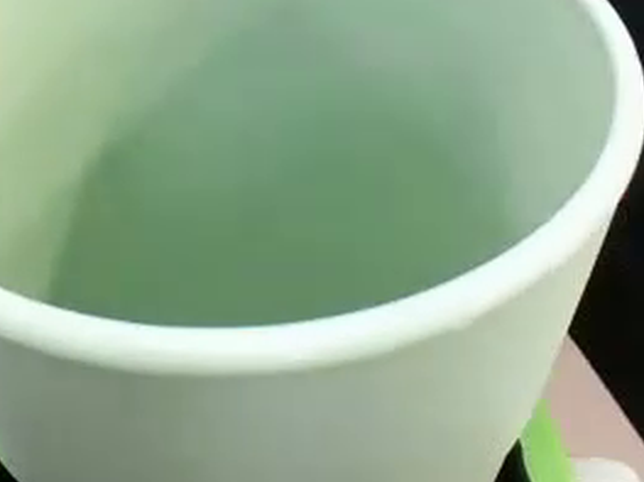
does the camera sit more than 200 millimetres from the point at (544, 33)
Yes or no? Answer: no
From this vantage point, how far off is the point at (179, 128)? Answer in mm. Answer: 131 millimetres
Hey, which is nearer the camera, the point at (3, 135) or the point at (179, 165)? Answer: the point at (3, 135)
